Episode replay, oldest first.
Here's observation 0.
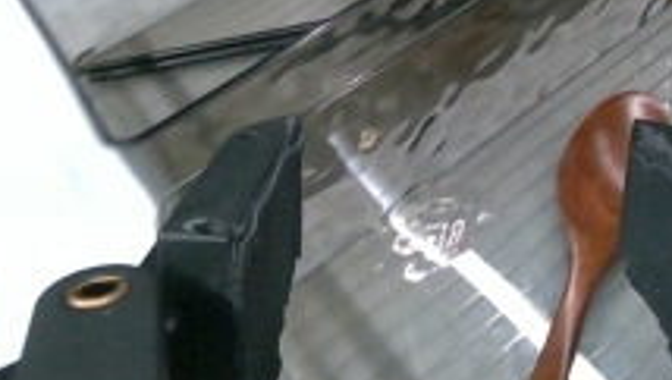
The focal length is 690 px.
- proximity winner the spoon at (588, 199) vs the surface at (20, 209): the spoon at (588, 199)
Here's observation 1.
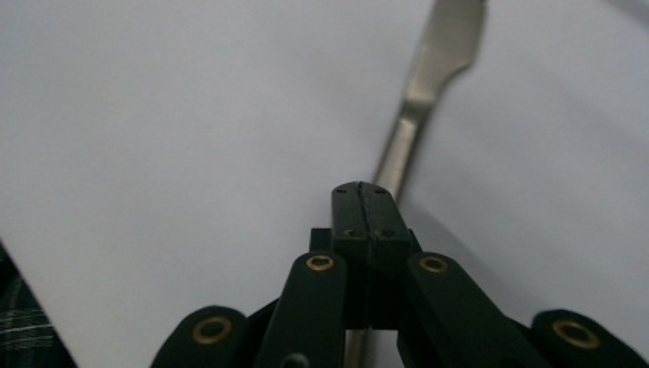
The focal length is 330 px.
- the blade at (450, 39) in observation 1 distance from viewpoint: 13.0 centimeters
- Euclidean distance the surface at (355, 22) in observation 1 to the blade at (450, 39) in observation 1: 3.9 centimeters
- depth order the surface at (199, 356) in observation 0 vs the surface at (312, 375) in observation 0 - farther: the surface at (312, 375) in observation 0
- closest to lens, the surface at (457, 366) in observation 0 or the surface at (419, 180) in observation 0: the surface at (457, 366) in observation 0
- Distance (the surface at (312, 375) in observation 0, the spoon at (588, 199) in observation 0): 11.3 centimeters
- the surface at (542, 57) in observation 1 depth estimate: 12.3 centimeters
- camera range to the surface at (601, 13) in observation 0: 27.4 centimeters
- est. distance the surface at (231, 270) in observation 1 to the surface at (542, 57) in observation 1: 13.9 centimeters
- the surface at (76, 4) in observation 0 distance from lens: 33.7 centimeters
